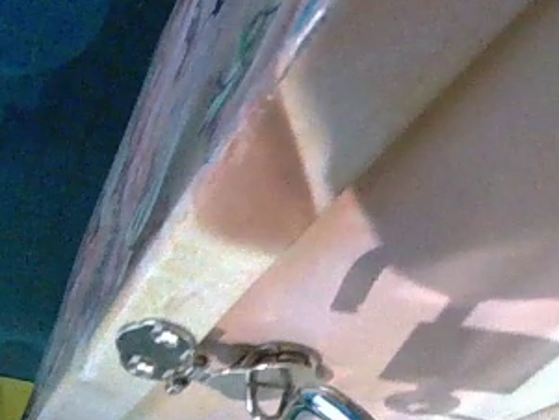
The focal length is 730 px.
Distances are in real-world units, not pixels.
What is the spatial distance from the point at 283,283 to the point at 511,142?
41mm

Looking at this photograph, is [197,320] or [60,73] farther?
[60,73]

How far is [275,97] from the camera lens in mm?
72

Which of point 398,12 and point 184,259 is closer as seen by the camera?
point 398,12

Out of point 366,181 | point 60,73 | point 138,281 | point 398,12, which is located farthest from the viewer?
point 60,73

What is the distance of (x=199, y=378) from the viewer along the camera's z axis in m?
0.129

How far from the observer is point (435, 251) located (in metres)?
0.093

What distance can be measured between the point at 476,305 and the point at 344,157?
0.039 metres

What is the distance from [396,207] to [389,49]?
0.025m

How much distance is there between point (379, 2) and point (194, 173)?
36mm

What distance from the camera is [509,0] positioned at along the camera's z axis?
60mm

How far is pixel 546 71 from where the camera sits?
0.066m

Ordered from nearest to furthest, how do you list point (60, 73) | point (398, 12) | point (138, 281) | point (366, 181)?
point (398, 12)
point (366, 181)
point (138, 281)
point (60, 73)

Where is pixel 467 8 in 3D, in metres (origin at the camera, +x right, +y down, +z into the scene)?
(0.016, -0.017, 0.061)

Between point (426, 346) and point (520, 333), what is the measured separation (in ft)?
0.051

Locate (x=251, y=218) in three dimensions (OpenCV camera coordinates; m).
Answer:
(-0.003, 0.001, 0.089)

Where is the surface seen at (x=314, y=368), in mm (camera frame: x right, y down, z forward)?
(6, 27, 125)

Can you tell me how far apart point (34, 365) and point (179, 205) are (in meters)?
0.696

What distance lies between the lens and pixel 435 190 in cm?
8.2

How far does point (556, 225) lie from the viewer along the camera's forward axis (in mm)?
85

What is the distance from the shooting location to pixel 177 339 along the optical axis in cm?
11.7

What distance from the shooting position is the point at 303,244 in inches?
3.72

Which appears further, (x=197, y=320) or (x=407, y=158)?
(x=197, y=320)
